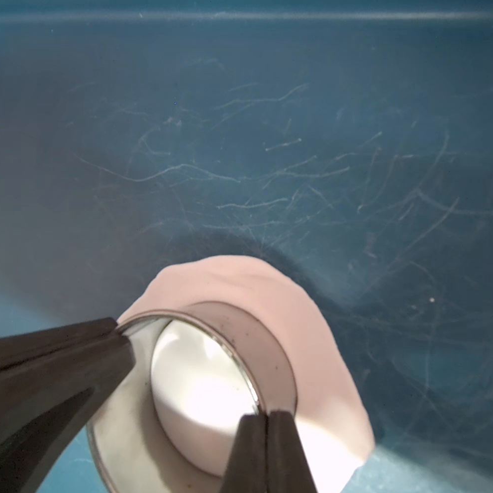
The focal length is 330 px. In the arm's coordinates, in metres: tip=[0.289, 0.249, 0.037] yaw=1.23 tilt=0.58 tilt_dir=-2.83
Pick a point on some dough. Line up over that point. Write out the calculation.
Dough: at (319, 348)
Going straight down, the gripper lands at: (283, 411)
Error right in the image ≈ 0.009 m
Error up in the image ≈ 0.019 m
Image right, in the arm's axes = (cos(yaw), sin(yaw)) = (cos(1.23), sin(1.23)) = (0.334, 0.942)
Image up, in the arm's axes = (-sin(yaw), cos(yaw)) = (-0.942, 0.334)
Move = error right · image right + error up · image up = 0.009 · (0.334, 0.942) + 0.019 · (-0.942, 0.334) = (-0.015, 0.015) m
New position = tip + move = (0.289, 0.249) + (-0.015, 0.015) = (0.274, 0.264) m
Distance to move = √((-0.015)² + 0.015²) = 0.021 m
Lined up to begin with (within 0.02 m)? 0.021 ≥ 0.02, so no
